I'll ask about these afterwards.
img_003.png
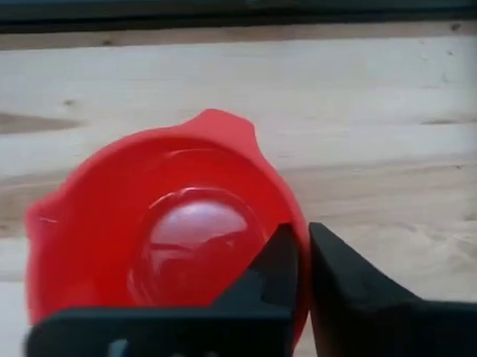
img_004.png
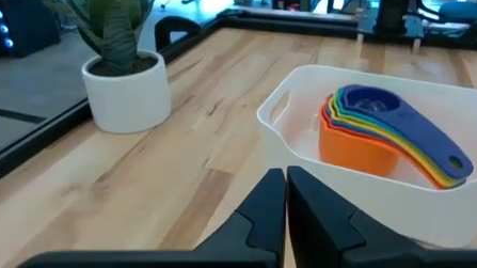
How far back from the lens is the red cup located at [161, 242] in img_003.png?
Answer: ~0.12 m
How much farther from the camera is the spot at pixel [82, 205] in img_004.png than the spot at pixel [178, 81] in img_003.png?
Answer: 0.18 m
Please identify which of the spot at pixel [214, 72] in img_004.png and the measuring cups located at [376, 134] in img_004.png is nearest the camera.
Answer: the measuring cups located at [376, 134] in img_004.png
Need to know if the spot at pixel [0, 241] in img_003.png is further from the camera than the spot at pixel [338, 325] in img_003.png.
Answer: yes
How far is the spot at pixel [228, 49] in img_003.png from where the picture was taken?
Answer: ~0.15 m
